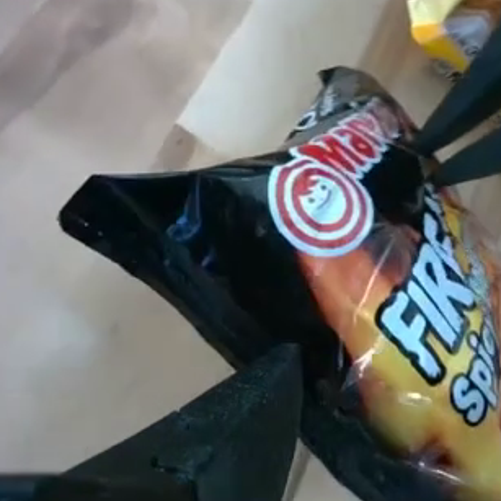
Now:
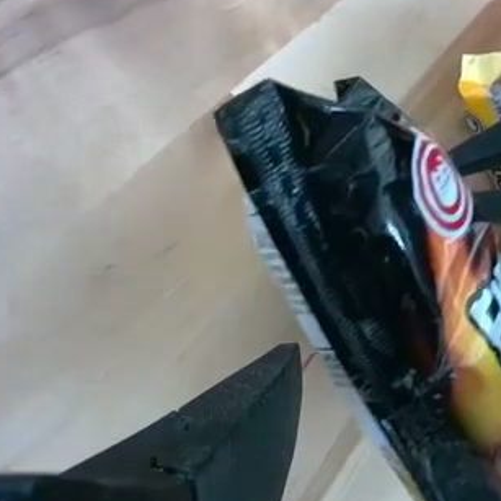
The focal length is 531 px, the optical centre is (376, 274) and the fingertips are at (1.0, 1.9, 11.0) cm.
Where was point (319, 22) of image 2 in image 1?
[241, 25]
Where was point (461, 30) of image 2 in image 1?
out of view
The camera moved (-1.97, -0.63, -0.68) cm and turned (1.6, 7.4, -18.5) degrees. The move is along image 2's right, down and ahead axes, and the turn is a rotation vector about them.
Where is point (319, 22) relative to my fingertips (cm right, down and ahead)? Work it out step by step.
Same point in image 1: (241, 25)
Lens distortion: small
Without the rotation = (241, 25) rotated by (-1.6, -7.4, 18.5) degrees = (256, -6)
Shift in x = 256 − 319 = -63 px
Pixels from centre = 256 − 376 = -120 px
Depth = (focal length × move right − pixels from centre × move ahead) ÷ shift = (531 × (-1.97) − (-120) × (-0.68)) ÷ (-63) = (-1046.07 − 81.6) ÷ (-63) = -1127.67 ÷ (-63) = 17.9 cm
Right of the camera = (x − centre x) × depth ÷ focal length = (319 − 376) × 17.9 ÷ 531 = -1.9 cm
Down from the camera = (y − centre y) × depth ÷ focal length = (22 − 274) × 17.9 ÷ 531 = -8.5 cm
Offset = (right, down, depth) − fingertips = (-1.9, -8.5, 17.9) − (1.0, 1.9, 11.0) = (-2.9, -10.4, 6.9) cm
Between the fingers? no
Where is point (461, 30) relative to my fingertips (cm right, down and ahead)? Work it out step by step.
Same point in image 1: out of view, so can't triangulate
Estimated depth ≈ 23.8 cm
Right of the camera ≈ 3.8 cm
Down from the camera ≈ -11.1 cm
Offset = (right, down, depth) − fingertips = (3.8, -11.1, 23.8) − (1.0, 1.9, 11.0) = (2.8, -13.0, 12.8) cm
Between the fingers? no
